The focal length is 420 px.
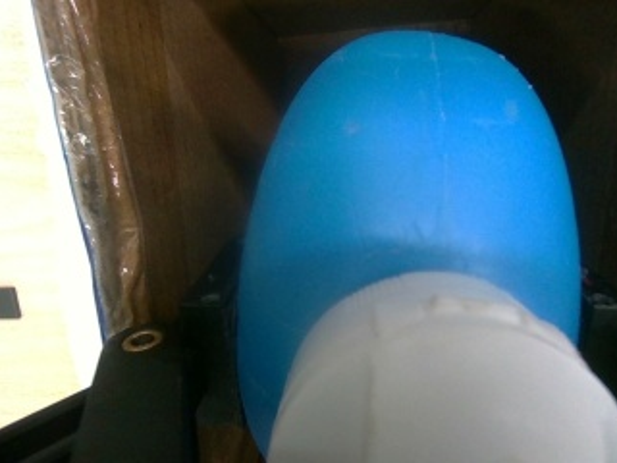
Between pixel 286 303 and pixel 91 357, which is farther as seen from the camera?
pixel 91 357

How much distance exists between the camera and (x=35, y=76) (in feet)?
0.804

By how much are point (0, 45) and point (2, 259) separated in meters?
0.126

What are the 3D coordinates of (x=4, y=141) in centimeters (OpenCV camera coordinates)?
(-17.5, -5.2, 25.8)

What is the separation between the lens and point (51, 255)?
0.271 meters

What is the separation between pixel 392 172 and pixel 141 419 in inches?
2.04

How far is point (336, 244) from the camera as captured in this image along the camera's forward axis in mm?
71

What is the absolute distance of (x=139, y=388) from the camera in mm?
63

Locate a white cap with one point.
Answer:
[448,377]

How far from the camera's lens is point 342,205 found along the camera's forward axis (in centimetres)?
7.0

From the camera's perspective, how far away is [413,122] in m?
0.070

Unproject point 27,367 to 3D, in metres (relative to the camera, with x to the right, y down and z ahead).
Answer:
(-0.185, 0.090, 0.293)

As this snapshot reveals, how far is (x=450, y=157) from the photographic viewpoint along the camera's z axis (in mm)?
69

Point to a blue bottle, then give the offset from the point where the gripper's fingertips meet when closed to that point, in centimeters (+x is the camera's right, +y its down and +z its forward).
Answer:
(409, 174), offset (-0.3, -1.7, -4.3)

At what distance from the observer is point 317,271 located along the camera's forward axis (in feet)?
0.236

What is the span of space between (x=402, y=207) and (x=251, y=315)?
0.111ft

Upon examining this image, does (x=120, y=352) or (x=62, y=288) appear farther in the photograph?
(x=62, y=288)

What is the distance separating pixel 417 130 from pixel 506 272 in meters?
0.029
